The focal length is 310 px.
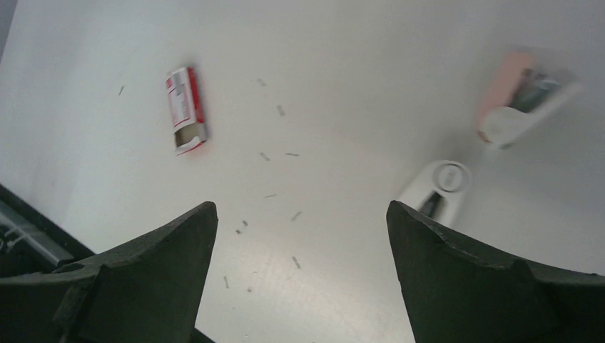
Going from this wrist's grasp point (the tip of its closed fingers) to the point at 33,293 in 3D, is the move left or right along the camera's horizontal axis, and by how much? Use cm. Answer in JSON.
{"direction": "left", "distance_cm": 4.1}

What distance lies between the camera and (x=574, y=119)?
214 millimetres

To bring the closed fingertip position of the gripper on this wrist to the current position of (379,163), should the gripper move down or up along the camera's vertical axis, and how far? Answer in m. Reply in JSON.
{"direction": "up", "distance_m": 0.024}

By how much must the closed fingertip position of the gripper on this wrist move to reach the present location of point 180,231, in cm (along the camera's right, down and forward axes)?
(-4.1, 0.3, -4.5)

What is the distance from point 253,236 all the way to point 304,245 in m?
0.06

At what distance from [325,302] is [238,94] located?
22.4cm

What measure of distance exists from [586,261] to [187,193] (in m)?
0.35

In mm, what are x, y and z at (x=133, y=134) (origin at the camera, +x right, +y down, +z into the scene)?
(-215, -46, 382)

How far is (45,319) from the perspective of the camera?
0.170 feet

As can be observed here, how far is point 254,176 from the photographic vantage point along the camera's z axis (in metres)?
0.31

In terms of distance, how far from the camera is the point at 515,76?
0.686 ft

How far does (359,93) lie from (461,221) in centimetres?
13.5

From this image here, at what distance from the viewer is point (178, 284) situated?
10.3cm

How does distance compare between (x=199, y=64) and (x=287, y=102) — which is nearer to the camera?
(x=287, y=102)

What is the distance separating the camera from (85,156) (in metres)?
0.41

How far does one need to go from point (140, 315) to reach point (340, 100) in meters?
0.24

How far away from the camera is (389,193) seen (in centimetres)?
26.0

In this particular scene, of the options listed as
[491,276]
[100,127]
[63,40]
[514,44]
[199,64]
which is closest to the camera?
[491,276]

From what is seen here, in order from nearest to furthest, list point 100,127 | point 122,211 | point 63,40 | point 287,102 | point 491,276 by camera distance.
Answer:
point 491,276
point 287,102
point 122,211
point 100,127
point 63,40

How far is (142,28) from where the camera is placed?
0.39 m

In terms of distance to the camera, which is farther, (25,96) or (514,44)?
(25,96)

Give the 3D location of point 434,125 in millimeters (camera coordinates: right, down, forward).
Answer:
(106, -38, 249)

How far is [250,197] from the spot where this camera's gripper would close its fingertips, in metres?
0.17

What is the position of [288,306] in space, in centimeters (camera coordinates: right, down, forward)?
(-1.6, 12.7, 28.8)

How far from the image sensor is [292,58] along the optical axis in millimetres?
303

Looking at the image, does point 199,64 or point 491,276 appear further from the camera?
point 199,64

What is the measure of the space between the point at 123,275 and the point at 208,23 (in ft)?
1.13
